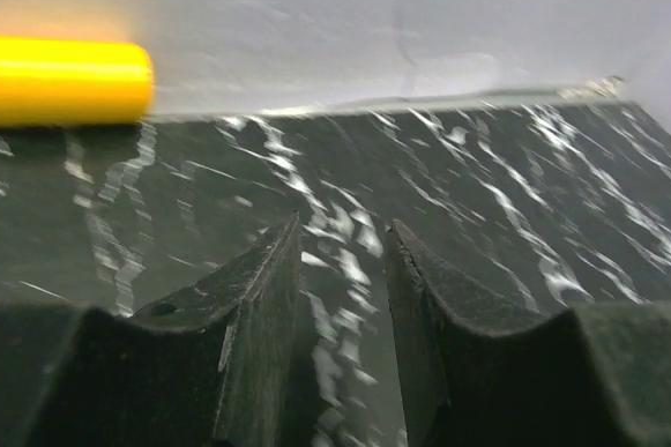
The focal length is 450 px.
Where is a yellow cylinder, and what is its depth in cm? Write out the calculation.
Location: (66, 79)
Edges: (69, 39), (69, 126)
Size in pixels = 126 - 39 = 87 px
Actual size ≈ 3.0 cm
Distance from the camera = focal length · actual size / size in pixels = 450 · 3.0 / 87 = 15.5 cm
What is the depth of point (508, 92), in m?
0.379
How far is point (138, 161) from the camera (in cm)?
16.7
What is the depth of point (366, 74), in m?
0.274
